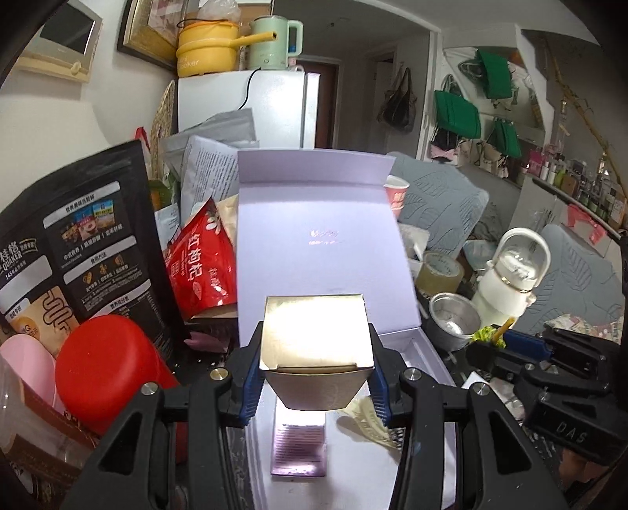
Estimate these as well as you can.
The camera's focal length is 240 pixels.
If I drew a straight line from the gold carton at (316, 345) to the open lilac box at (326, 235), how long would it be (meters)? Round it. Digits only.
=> 0.23
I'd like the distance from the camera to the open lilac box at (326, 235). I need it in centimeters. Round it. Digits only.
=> 30
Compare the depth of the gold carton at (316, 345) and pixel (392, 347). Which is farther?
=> pixel (392, 347)
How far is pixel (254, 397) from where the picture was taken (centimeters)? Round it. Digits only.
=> 8
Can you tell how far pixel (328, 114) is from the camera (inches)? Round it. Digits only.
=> 125
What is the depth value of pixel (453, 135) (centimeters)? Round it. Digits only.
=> 143
